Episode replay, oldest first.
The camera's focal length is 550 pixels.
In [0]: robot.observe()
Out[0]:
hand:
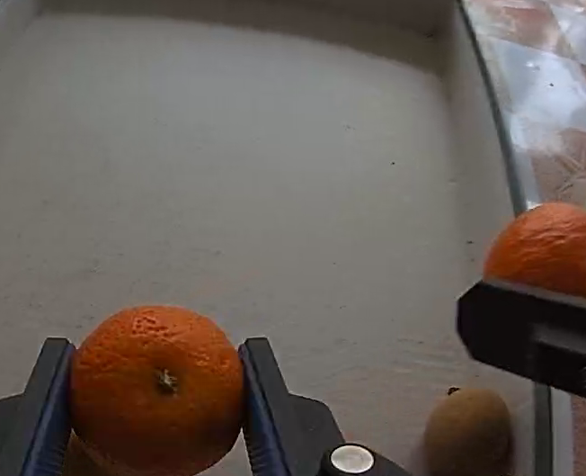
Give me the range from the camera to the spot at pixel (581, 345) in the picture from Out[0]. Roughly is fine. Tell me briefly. About 10 centimetres from the camera.
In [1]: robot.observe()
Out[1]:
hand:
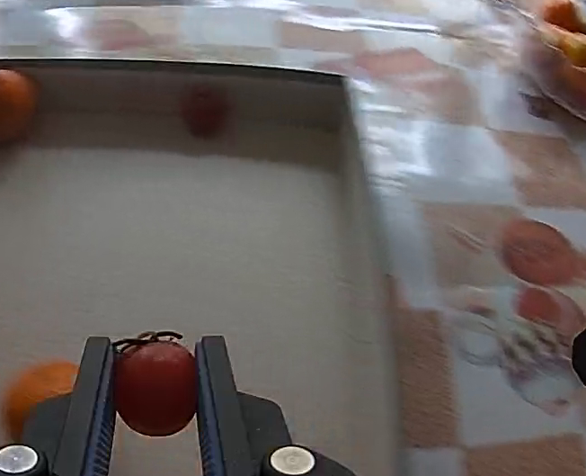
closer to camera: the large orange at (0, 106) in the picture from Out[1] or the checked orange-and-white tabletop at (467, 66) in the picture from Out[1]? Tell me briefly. Going with the large orange.
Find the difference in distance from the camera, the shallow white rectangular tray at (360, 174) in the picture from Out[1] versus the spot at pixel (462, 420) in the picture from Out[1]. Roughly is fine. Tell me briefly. About 4 centimetres.
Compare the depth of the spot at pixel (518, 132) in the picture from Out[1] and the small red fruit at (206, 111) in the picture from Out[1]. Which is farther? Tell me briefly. The spot at pixel (518, 132) in the picture from Out[1] sits farther back.
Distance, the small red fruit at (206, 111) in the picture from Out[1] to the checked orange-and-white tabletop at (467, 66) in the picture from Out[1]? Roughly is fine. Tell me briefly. I'd say 20 centimetres.
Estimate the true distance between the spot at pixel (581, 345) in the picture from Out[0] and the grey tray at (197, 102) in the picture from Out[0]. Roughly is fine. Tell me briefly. My estimate is 17 centimetres.
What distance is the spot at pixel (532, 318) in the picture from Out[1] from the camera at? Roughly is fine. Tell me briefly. It's about 25 centimetres away.
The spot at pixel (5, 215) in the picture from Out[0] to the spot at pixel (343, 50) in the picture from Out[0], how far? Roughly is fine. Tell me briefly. Looks like 17 centimetres.
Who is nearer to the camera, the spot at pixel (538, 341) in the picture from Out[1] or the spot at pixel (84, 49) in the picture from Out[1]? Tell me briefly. Looks like the spot at pixel (538, 341) in the picture from Out[1].
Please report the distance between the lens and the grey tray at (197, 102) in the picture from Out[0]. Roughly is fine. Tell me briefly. Somewhere near 22 centimetres.
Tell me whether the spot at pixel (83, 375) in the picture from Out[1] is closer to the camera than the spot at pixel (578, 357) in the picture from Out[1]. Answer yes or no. yes
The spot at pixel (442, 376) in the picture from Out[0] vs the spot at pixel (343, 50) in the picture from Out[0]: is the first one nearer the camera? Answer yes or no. yes
